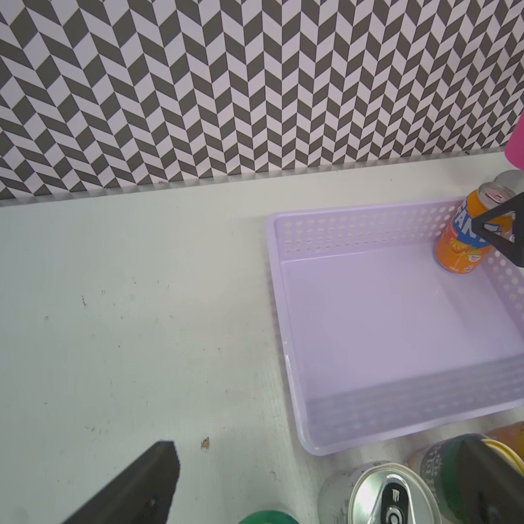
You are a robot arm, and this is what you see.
[request] Quick one: lateral offset from the jaws to the orange can at 462,240? Round it.
[reply] 22 cm to the right
[request] How much further along its pointing direction must the tool tip go to reach the level of the orange can at 462,240? Round it.
[reply] 32 cm
